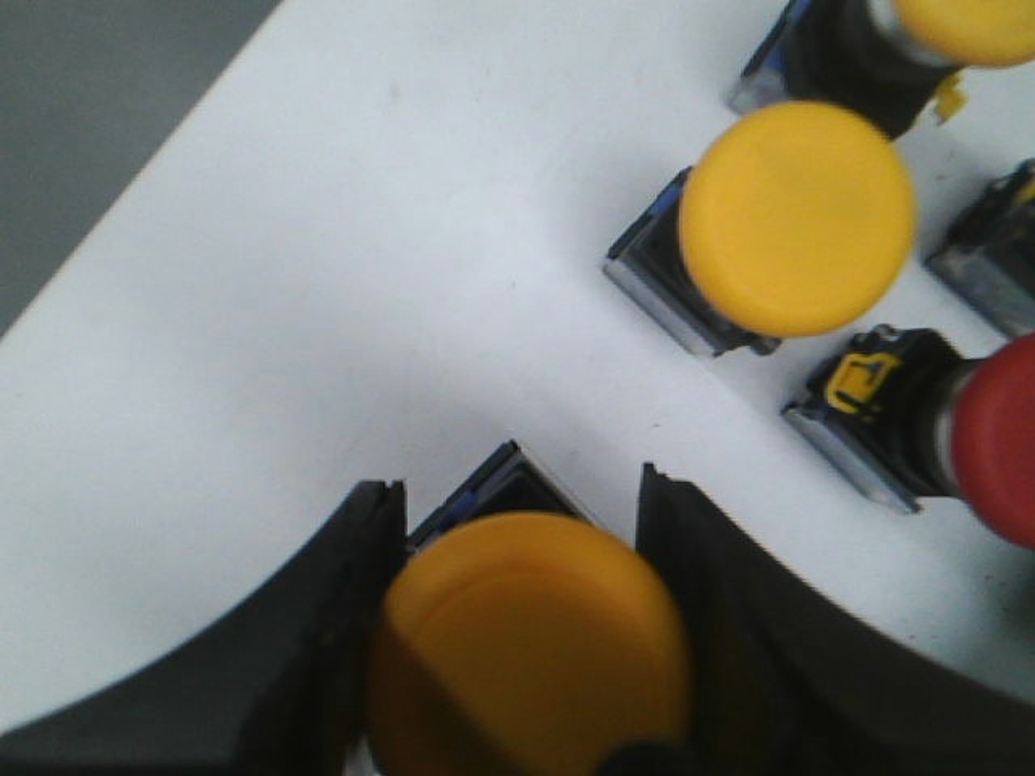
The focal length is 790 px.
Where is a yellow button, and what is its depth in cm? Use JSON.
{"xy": [796, 209], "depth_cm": 12.9}
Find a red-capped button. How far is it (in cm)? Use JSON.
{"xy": [993, 424], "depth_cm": 13.1}
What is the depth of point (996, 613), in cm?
20.8
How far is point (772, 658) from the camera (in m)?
0.077
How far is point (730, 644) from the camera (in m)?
0.086
